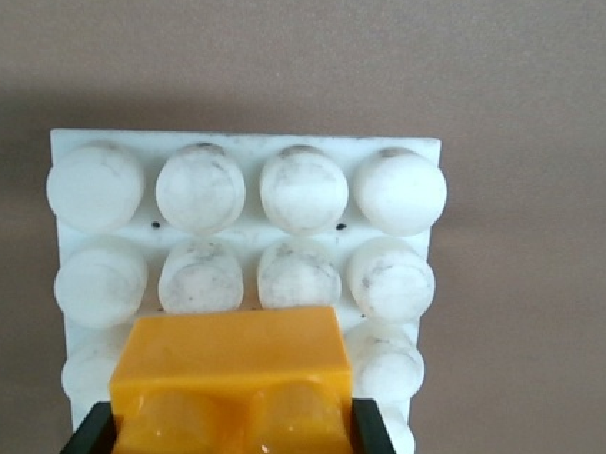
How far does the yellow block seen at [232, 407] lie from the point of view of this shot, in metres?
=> 0.141 m.
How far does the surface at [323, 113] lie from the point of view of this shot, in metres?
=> 0.186 m.
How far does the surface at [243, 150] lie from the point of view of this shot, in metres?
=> 0.171 m.
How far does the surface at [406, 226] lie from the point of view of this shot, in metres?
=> 0.171 m.
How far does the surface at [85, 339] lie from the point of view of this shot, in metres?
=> 0.179 m.
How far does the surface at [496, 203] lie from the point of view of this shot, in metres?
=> 0.204 m.
